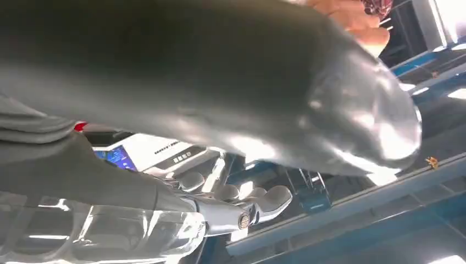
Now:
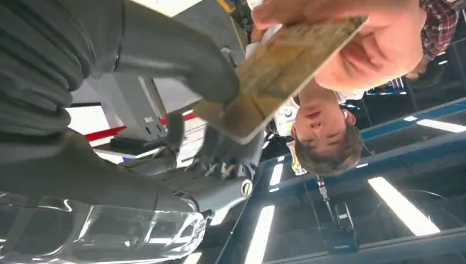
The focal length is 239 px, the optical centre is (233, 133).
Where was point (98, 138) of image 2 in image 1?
hidden
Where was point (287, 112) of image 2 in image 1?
hidden
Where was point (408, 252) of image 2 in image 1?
[372, 201]
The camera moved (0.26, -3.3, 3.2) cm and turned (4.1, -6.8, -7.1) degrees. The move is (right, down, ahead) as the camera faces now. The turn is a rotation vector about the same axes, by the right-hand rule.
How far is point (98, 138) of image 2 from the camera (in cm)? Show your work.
Match in image 1: hidden, so can't triangulate
Depth ≈ 134.3 cm
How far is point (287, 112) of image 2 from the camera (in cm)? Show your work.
Match in image 1: hidden, so can't triangulate
Depth ≈ 196.4 cm
